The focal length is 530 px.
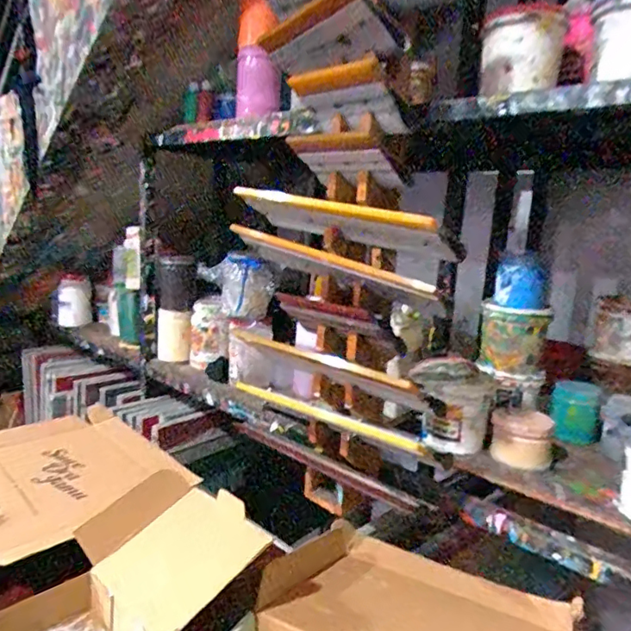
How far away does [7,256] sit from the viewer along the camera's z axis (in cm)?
150.7

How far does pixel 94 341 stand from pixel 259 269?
66.8 cm

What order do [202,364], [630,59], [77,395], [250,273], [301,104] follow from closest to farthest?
[630,59] < [301,104] < [250,273] < [202,364] < [77,395]

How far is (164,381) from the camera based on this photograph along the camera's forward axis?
4.280 feet

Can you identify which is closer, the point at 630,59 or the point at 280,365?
the point at 630,59

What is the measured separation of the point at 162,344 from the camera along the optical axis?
1.323m

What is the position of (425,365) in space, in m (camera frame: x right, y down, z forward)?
(0.201, 0.090, 0.973)

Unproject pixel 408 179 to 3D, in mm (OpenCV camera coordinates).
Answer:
(150, -221, 857)

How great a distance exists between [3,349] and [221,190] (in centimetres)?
125.5

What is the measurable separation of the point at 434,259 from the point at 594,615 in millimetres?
582

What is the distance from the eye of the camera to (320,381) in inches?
33.21

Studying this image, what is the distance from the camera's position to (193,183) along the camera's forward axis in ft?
3.731

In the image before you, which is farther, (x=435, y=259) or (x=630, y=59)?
(x=435, y=259)

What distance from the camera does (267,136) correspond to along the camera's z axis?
975 mm

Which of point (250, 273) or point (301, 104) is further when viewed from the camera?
point (250, 273)

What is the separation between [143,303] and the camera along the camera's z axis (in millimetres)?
1345

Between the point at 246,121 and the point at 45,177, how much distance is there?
55.2cm

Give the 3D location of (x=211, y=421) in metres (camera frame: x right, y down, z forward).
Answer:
(-0.230, 0.233, 1.165)

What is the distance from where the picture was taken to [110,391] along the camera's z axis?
137.1 cm

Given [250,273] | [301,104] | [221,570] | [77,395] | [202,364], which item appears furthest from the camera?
[77,395]

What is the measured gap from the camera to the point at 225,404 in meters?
1.150

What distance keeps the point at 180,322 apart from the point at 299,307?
570mm

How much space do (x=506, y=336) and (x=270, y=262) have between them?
1.581 feet
